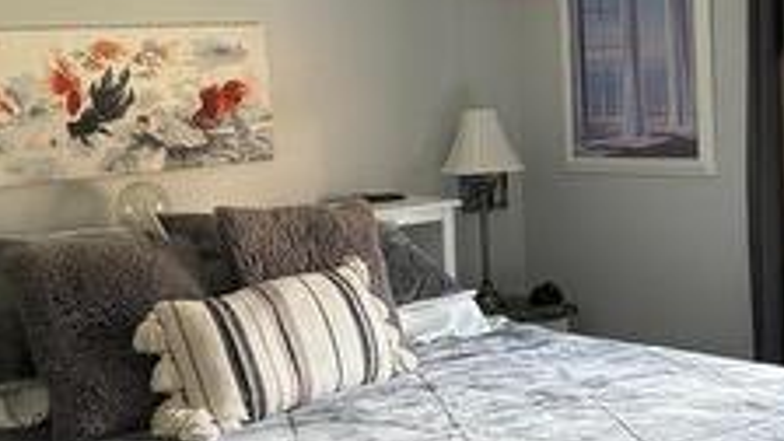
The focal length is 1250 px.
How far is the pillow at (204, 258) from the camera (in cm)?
326.4
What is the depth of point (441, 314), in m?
3.510
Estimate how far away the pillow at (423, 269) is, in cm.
358.6
